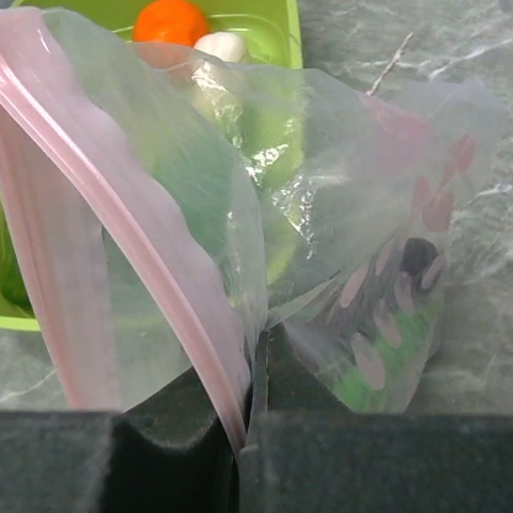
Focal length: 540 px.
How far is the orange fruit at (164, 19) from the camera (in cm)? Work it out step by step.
Real size: about 6.7 cm
Edges: (136, 17), (208, 24)
Size in the image = sqrt((208 - 136)^2 + (24 - 17)^2) = 72 px
Depth = focal length * real size / size in the image = 540 * 6.7 / 72 = 50.2 cm
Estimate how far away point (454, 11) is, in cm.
51.4
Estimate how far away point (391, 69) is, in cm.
49.8
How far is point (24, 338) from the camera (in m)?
0.448
